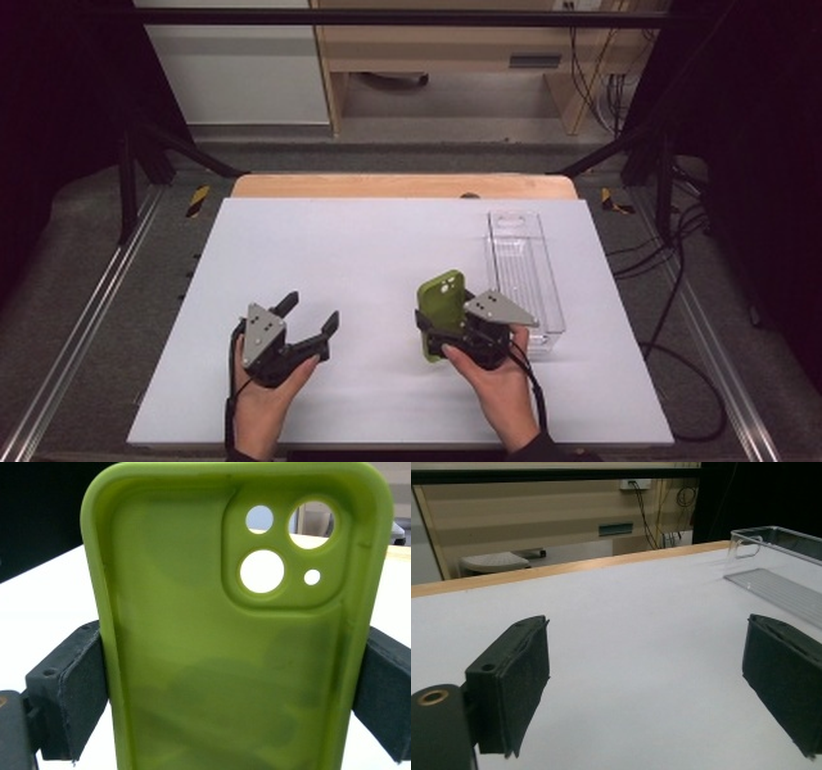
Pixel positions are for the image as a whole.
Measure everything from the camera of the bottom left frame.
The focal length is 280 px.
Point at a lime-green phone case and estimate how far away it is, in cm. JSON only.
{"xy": [229, 654], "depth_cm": 8.3}
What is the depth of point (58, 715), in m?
0.063
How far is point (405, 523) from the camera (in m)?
1.828
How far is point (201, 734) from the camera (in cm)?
9.3
